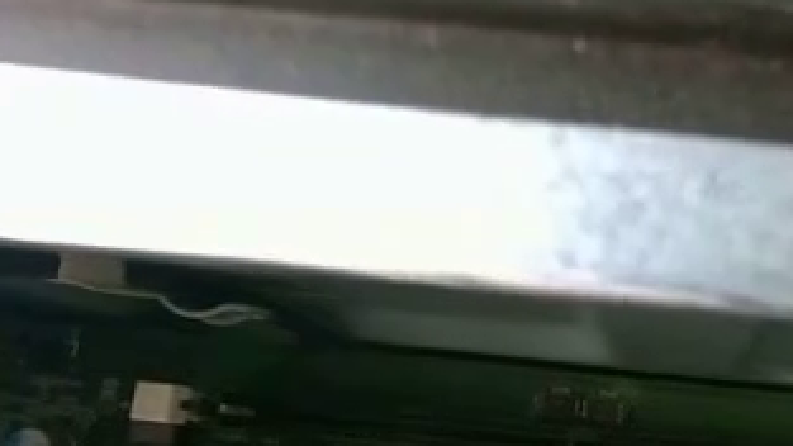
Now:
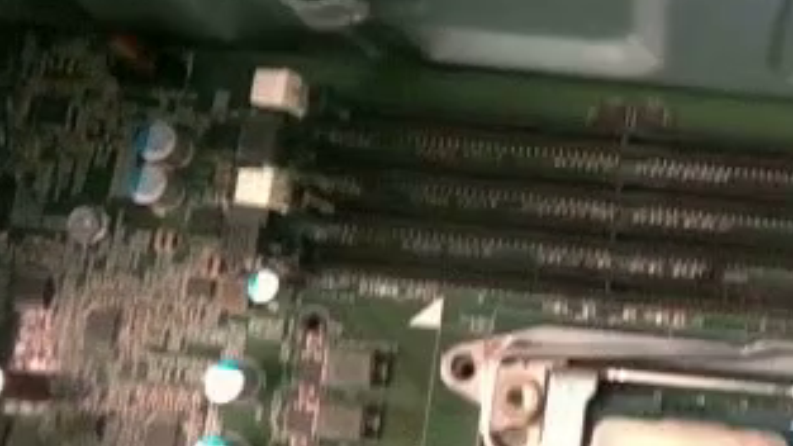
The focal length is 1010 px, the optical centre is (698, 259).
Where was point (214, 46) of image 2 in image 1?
[102, 322]
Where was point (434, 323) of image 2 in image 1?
out of view
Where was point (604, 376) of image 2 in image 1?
out of view
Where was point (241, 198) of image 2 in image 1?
out of view
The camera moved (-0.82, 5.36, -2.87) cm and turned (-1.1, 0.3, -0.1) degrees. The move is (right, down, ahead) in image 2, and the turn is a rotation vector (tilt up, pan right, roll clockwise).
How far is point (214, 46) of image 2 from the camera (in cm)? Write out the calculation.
Same point in image 1: (102, 322)
Lens distortion: small
Corrected for the turn = (102, 322) rotated by (1.1, -0.3, 0.1) degrees = (95, 302)
Disparity in y = 302 - 46 = 256 px
Pixels from centre = 302 - 259 = 43 px
Depth = (focal length * move down - pixels from centre * move ahead) / disparity = (1010 * 5.36 - 43 * (-2.87)) / 256 = (5413.6 - (-123.41)) / 256 = 5537.01 / 256 = 21.6 cm
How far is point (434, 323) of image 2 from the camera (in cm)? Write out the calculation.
Same point in image 1: out of view, so can't triangulate
Estimated depth: about 20.4 cm
